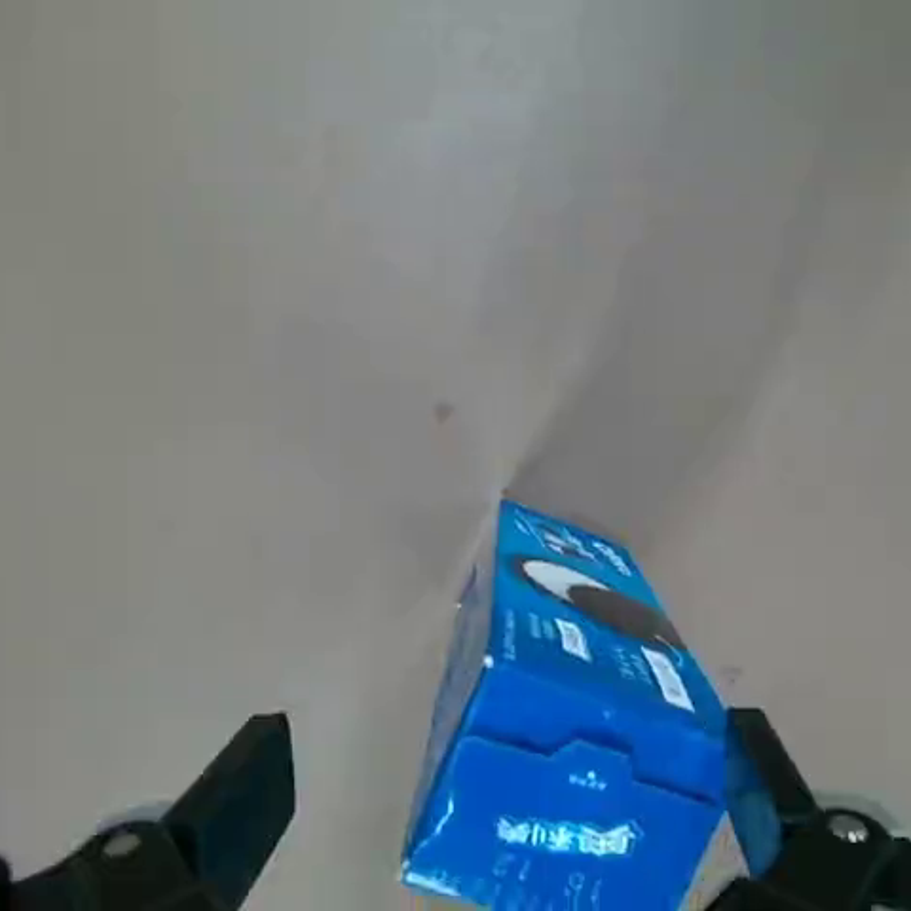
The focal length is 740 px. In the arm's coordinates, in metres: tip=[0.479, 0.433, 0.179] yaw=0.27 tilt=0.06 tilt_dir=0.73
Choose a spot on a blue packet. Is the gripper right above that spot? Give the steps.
Blue packet: pixel (570, 712)
Going straight down, the gripper lands at: (514, 715)
Error right in the picture ≈ 0.011 m
Error up in the picture ≈ 0.003 m
Picture right, in the arm's axes = (cos(yaw), sin(yaw)) = (cos(0.27), sin(0.27)) = (0.964, 0.267)
Picture up, in the arm's axes = (-sin(yaw), cos(yaw)) = (-0.267, 0.964)
Move = error right · picture right + error up · picture up = 0.011 · (0.964, 0.267) + 0.003 · (-0.267, 0.964) = (0.010, 0.006) m
Goal = tip + move = (0.479, 0.433) + (0.010, 0.006) = (0.489, 0.439) m
Length of the move = √(0.010² + 0.006²) = 0.012 m
Lined up (within 0.02 m)? 0.012 < 0.02, so yes
